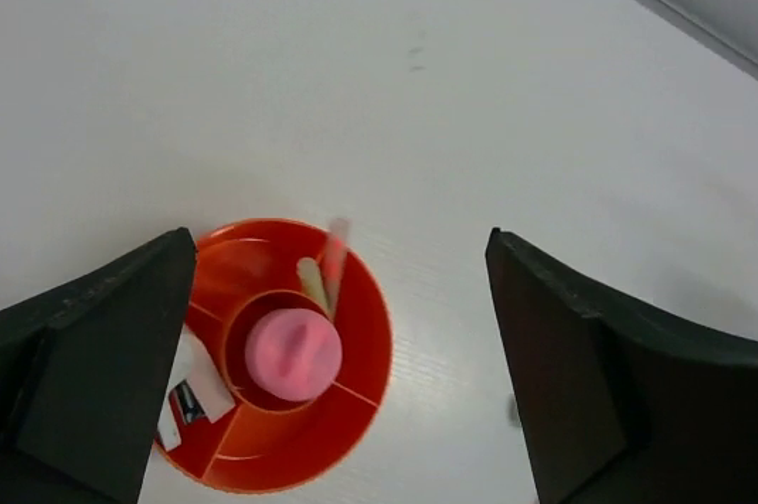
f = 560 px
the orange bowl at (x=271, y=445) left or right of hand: left
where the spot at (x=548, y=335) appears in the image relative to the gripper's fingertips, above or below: below
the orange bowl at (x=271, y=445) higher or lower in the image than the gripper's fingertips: lower
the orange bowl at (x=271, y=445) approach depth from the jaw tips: 1.0 cm
